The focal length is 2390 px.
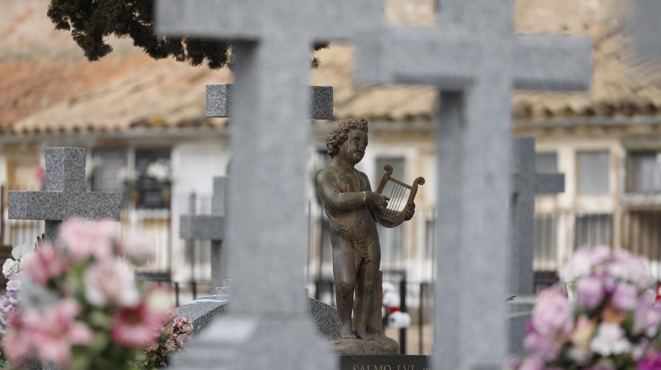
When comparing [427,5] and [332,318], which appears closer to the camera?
[332,318]

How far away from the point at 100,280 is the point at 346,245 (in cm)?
679

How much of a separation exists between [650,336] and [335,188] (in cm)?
594

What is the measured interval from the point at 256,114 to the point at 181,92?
39.1m

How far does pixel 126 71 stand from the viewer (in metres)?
55.3

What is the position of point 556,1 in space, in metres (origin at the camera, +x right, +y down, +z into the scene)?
(4.66, -3.77, 49.21)

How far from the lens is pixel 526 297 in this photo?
2327 cm

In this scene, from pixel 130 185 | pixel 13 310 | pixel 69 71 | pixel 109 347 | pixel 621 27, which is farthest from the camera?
pixel 69 71

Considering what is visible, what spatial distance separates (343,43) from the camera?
10.3 meters

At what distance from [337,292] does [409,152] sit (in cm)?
2721

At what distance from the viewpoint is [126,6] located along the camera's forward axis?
18.2 metres

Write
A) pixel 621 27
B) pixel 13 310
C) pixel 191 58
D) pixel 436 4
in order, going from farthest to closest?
pixel 621 27 → pixel 191 58 → pixel 13 310 → pixel 436 4

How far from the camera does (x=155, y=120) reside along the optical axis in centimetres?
4539

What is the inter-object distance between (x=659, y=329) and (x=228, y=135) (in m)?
34.6

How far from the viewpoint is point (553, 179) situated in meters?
24.7

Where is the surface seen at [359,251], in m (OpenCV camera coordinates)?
(0.19, 0.44, 15.72)

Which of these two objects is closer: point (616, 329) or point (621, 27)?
point (616, 329)

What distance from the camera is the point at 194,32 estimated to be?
9.55 meters

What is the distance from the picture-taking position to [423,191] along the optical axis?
4285 cm

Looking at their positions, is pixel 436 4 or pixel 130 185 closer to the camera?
pixel 436 4

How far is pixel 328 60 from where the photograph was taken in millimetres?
47650

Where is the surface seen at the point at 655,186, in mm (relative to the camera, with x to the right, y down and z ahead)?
(5556, 32, 40887)

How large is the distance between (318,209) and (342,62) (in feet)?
12.1
